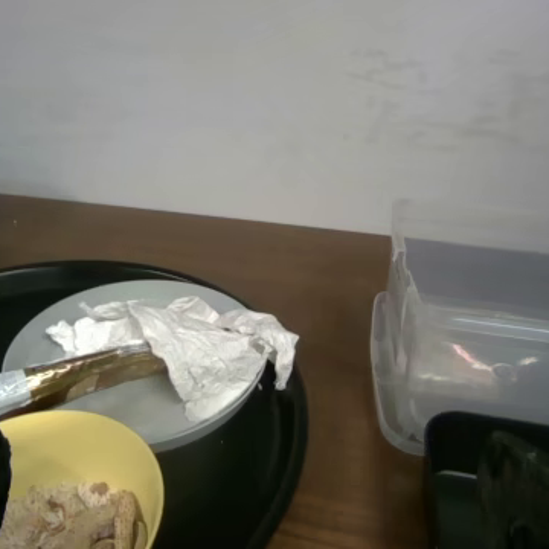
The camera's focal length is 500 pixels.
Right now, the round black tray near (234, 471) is 21.3cm from the gripper tips.
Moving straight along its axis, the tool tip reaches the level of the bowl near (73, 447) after 12.6cm.
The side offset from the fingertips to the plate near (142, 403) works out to 6.9cm to the left.
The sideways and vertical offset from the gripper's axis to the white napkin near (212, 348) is 2.0cm to the left and 10.7cm down.
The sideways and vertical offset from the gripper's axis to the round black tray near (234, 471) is 0.5cm to the left and 15.6cm down.
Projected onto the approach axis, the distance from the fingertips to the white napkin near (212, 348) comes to 20.1cm.
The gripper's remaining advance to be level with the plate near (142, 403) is 19.8cm.
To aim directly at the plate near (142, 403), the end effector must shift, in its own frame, down.
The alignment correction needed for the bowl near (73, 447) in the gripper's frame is 8.9cm to the left and 12.0cm down.
